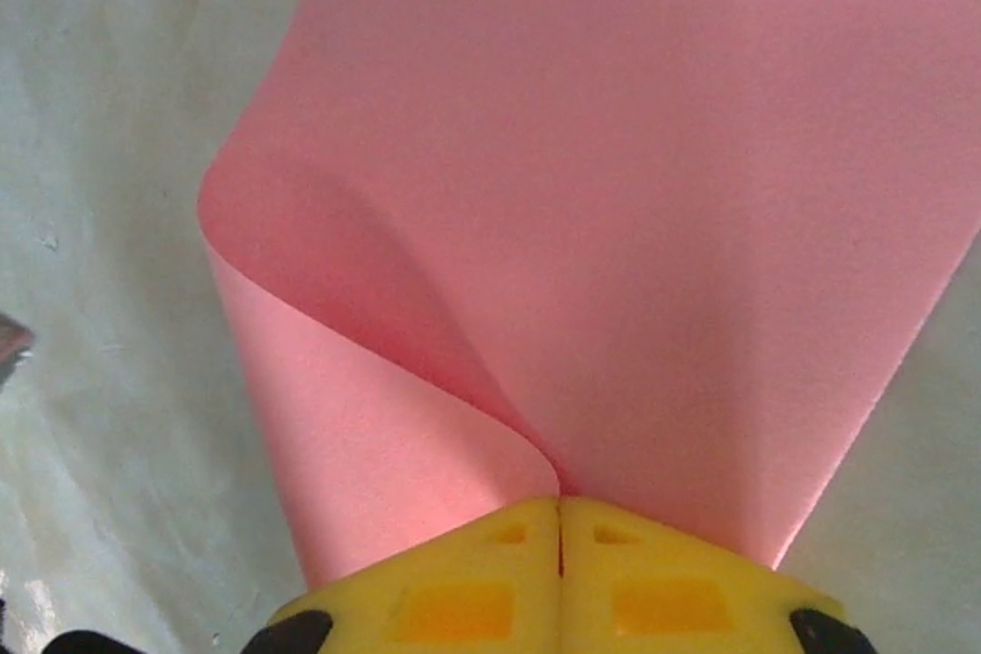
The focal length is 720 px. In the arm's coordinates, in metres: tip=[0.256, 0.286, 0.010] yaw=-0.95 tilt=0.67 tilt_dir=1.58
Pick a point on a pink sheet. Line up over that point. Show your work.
Pink sheet: at (640, 119)
Where the gripper would land: (566, 529)
Offset right in the image ~ 0.011 m
Offset up in the image ~ 0.053 m
Image right, in the arm's axes = (cos(yaw), sin(yaw)) = (cos(-0.95), sin(-0.95)) = (0.582, -0.813)
Image up, in the arm's axes = (-sin(yaw), cos(yaw)) = (0.813, 0.582)
Move = offset right * image right + offset up * image up = 0.011 * (0.582, -0.813) + 0.053 * (0.813, 0.582) = (0.049, 0.022) m
New position = tip + move = (0.256, 0.286) + (0.049, 0.022) = (0.305, 0.308) m
Length of the move = sqrt(0.049**2 + 0.022**2) = 0.054 m
Lined up already (within 0.02 m)? 0.054 >= 0.02, so no
